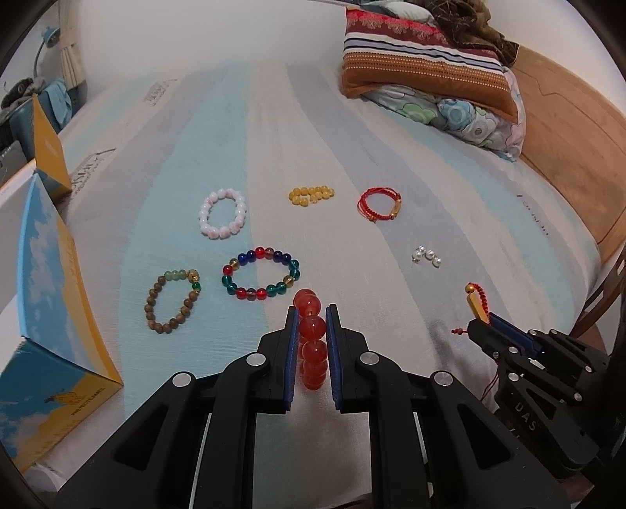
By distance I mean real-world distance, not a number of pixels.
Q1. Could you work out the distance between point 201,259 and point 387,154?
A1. roughly 15.4 inches

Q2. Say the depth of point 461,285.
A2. 9.7 inches from the camera.

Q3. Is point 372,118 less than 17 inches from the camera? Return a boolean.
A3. False

